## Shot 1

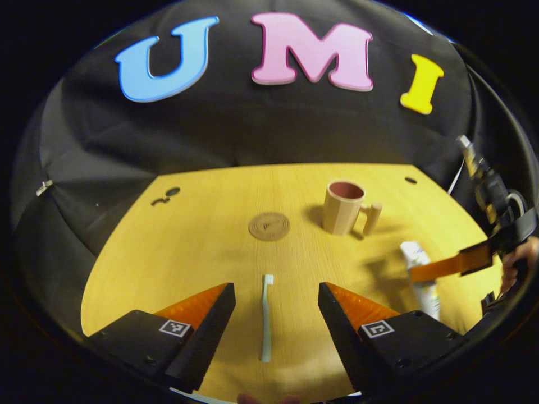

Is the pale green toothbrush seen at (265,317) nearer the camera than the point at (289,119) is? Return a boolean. true
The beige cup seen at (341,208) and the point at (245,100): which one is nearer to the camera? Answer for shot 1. the beige cup seen at (341,208)
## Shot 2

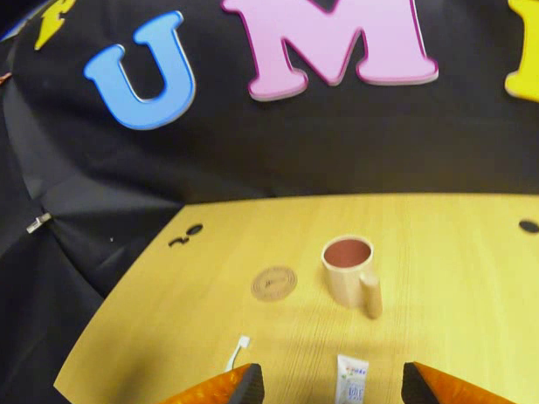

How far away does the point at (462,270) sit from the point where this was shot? approx. 0.378 m
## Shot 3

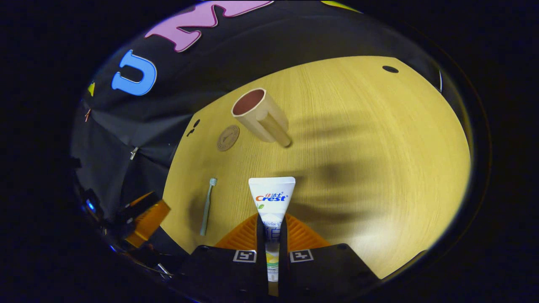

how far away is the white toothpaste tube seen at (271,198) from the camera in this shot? approx. 0.124 m
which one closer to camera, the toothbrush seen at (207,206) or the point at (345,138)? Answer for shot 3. the point at (345,138)
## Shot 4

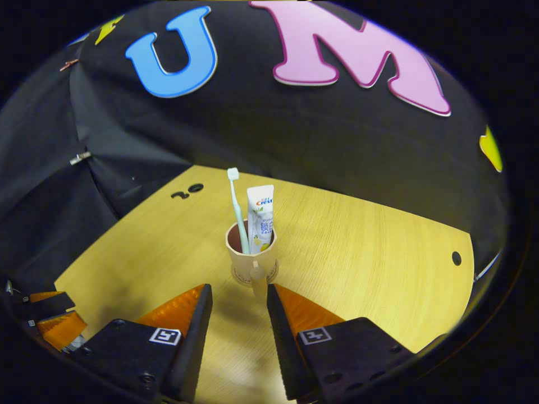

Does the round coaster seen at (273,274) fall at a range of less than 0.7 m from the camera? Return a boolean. true
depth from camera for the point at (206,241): approx. 0.374 m
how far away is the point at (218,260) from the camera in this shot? approx. 0.330 m
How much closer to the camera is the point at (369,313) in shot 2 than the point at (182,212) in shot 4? 0.092 m
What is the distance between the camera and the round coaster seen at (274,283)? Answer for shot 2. approx. 0.508 m
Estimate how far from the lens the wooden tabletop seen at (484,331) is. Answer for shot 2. approx. 0.265 m
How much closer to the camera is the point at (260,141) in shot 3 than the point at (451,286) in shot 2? 0.053 m
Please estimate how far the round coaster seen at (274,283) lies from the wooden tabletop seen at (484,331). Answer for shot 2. approx. 0.378 m
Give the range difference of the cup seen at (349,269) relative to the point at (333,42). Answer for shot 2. approx. -0.069 m
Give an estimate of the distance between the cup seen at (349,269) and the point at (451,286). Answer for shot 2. approx. 0.185 m
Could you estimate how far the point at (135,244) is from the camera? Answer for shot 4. approx. 0.358 m
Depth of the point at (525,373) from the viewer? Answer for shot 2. approx. 0.177 m
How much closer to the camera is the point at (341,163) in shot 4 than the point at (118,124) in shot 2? 0.265 m
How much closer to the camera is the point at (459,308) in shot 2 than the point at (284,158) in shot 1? 0.312 m
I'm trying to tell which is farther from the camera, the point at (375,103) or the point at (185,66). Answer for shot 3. the point at (185,66)
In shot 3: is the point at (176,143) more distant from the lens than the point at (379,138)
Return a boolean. true
